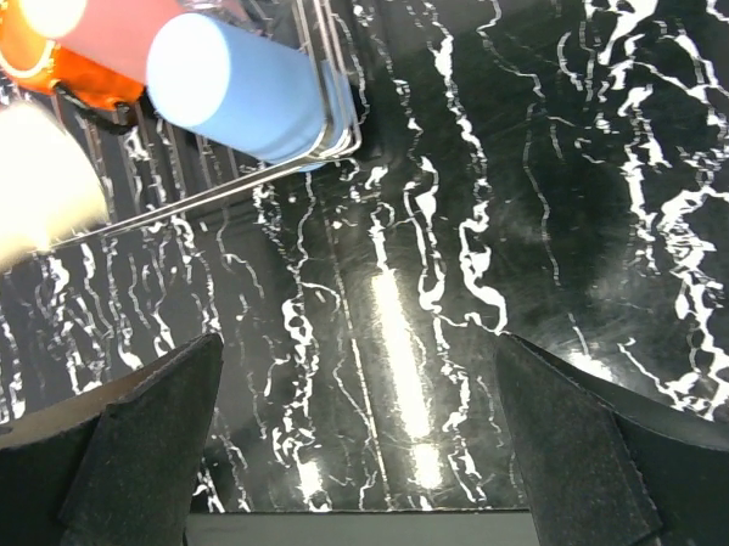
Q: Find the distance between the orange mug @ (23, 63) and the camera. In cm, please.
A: 37.5
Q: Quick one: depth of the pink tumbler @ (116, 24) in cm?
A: 31.0
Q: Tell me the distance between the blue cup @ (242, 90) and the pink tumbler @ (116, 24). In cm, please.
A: 11.9
